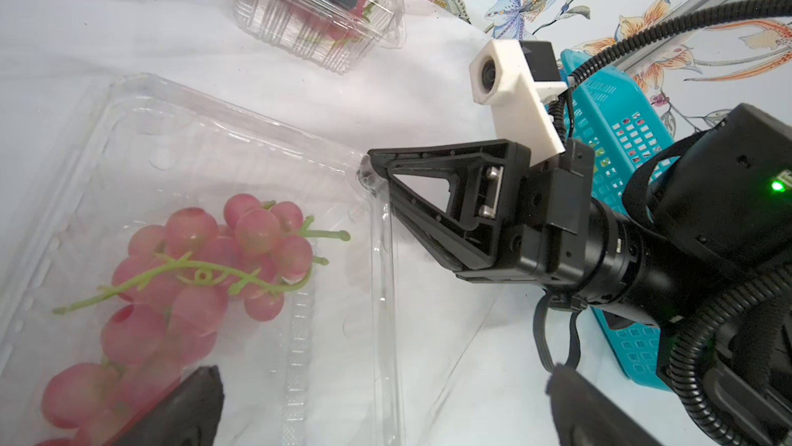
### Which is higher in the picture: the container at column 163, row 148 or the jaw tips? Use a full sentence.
The container at column 163, row 148 is higher in the picture.

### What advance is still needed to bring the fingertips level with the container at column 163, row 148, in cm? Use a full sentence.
The fingertips would draw even with the container at column 163, row 148 after a forward move of 11 centimetres.

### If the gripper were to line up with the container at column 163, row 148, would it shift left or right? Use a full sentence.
Compared with the jaws, the container at column 163, row 148 is off to the left.

